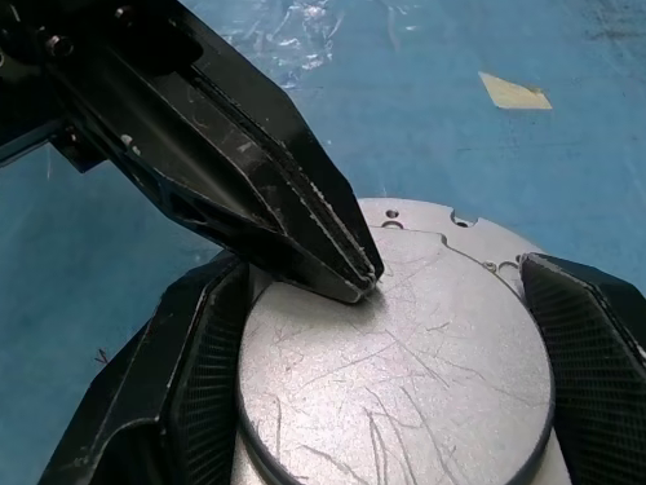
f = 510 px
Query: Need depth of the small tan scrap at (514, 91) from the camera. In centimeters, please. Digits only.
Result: 22.5
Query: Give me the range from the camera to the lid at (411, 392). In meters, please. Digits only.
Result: 0.078
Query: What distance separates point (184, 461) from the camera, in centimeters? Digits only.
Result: 6.3
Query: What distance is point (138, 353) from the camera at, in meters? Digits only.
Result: 0.069
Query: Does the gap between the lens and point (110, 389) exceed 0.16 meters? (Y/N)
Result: N
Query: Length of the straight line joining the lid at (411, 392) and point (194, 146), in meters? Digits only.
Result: 0.054
